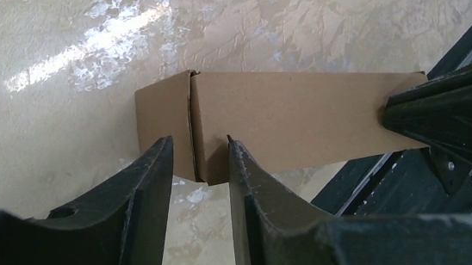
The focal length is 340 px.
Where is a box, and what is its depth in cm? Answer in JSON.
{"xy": [297, 120], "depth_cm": 17.4}
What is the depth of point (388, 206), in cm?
33.2
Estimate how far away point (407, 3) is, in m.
0.390
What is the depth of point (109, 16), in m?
0.227
